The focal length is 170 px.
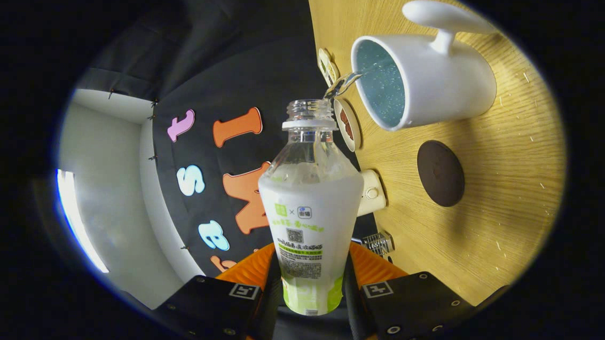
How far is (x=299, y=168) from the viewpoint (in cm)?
8.5

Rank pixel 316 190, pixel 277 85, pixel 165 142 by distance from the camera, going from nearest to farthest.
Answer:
pixel 316 190
pixel 277 85
pixel 165 142

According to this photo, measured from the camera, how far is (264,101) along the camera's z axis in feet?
2.547

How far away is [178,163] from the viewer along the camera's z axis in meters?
0.894

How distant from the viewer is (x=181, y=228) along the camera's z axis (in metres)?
0.954

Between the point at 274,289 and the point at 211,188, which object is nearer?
the point at 274,289

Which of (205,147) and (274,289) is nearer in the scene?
(274,289)

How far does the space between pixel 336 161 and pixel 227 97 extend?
943mm

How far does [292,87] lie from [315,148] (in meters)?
0.793

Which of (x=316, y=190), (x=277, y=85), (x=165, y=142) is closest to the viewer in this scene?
(x=316, y=190)

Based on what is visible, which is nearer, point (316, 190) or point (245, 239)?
point (316, 190)

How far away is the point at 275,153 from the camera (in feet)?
2.566

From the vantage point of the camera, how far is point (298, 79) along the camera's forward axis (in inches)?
29.20

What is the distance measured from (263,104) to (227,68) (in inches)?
15.99

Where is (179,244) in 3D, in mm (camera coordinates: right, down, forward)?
(-1024, 698, 1047)

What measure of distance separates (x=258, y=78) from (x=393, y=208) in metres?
0.898

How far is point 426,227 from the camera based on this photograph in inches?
10.43

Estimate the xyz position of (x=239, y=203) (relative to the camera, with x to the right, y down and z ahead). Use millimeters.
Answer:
(-318, 193, 827)

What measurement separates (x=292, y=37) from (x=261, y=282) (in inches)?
44.16

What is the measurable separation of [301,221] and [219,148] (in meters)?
0.875

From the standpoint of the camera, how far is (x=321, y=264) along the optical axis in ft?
0.302

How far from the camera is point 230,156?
2.685ft

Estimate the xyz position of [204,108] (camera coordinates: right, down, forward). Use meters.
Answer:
(-0.566, -0.399, 0.833)
